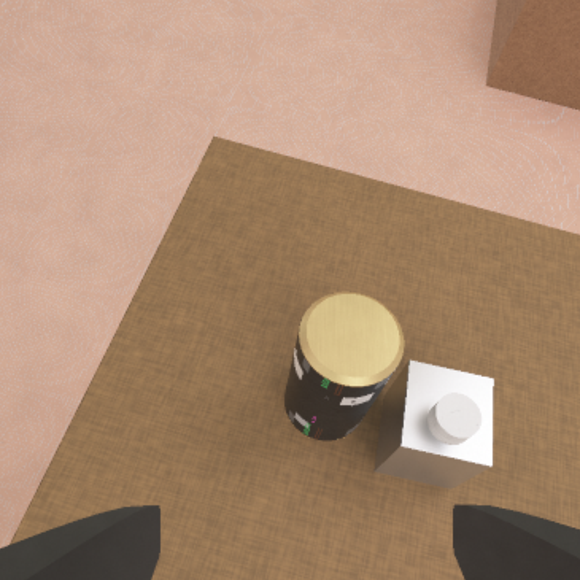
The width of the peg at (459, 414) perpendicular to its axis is 3 cm.
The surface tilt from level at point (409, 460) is 90°.
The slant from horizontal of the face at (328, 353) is 0°.
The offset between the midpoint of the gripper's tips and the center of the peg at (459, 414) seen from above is 15 cm.
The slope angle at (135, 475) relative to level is 0°.
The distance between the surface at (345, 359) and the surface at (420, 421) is 8 cm.
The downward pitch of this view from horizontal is 57°.
